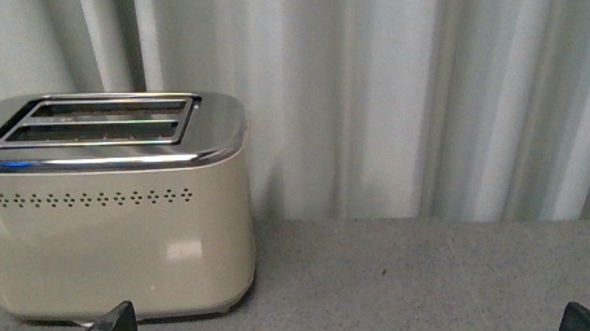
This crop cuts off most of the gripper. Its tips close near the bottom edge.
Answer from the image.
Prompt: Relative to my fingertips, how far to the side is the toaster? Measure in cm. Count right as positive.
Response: -16.2

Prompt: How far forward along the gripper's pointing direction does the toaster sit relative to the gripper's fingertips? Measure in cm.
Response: 28.0

